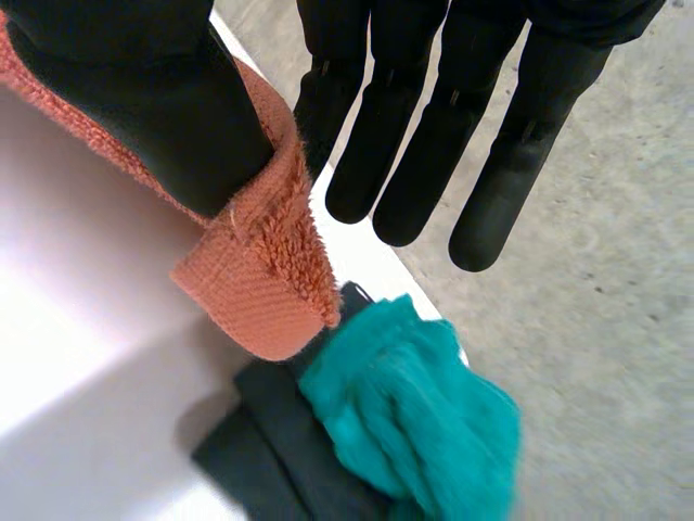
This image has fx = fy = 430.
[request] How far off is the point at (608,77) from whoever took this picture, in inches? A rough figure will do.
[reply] 20
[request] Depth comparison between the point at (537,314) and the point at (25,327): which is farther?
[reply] point at (537,314)
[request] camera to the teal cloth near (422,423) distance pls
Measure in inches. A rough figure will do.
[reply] 9
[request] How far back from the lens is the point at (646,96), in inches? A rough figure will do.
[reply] 19
